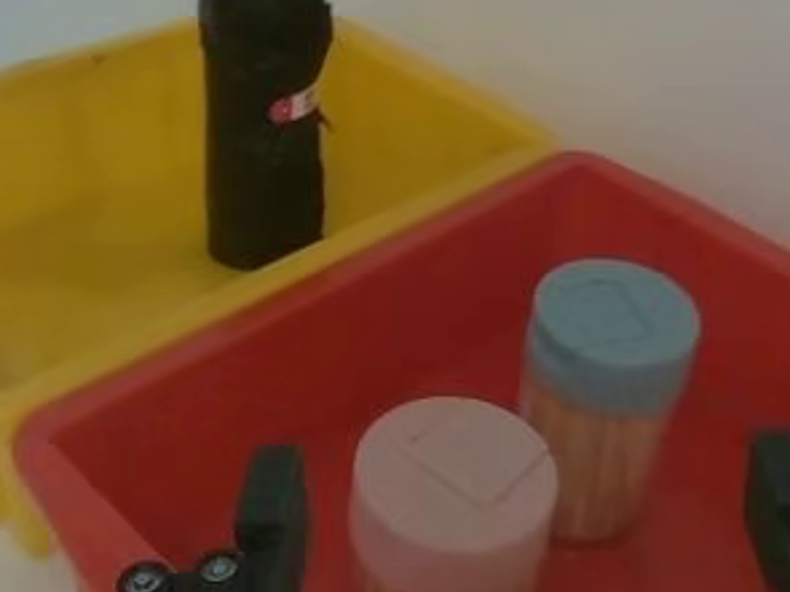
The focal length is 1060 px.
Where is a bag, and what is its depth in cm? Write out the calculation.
Position in the image: (258, 57)
Opposite edges: (205, 60), (328, 55)
Size in pixels = √((328 − 205)² + (60 − 55)²) = 123 px
True size ≈ 4.5 cm
Distance = focal length × true size ÷ size in pixels = 1060 × 4.5 ÷ 123 = 38.8 cm
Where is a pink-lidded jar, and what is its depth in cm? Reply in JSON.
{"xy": [453, 512], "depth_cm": 24.5}
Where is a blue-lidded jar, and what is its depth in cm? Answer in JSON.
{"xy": [609, 352], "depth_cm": 29.8}
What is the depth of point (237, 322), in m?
0.311
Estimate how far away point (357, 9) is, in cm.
56.8
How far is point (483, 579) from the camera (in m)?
0.243
